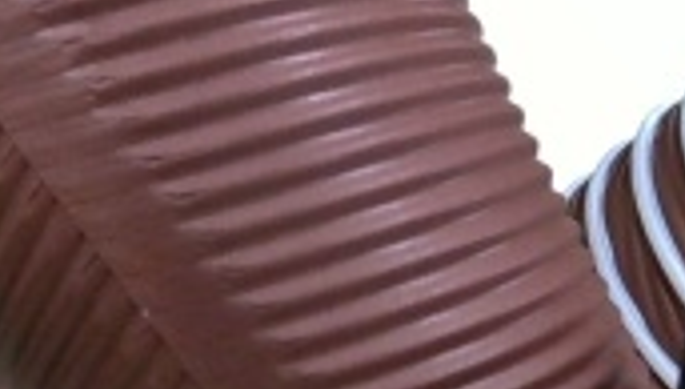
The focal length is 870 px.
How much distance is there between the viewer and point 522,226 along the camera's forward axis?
0.11m

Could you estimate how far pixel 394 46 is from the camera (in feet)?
0.35

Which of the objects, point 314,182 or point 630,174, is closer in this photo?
point 314,182

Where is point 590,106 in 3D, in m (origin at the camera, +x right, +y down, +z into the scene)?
(0.104, -0.037, 0.394)

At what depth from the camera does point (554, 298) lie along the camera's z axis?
0.11 meters

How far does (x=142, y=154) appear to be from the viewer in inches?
3.81

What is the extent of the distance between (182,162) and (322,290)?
2.2 cm

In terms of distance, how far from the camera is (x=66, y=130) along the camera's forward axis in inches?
3.80

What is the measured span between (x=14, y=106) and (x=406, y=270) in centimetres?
4.9

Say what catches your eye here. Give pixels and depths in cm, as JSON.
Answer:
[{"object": "cup", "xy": [282, 282], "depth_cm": 10.0}]

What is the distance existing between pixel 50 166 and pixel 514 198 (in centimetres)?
5.6

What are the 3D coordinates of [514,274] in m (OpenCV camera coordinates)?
(0.021, 0.010, 0.109)

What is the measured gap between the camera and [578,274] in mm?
99

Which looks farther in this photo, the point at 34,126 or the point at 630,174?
the point at 630,174

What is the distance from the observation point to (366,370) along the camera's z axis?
0.334ft

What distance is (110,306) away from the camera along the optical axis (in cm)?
10.2
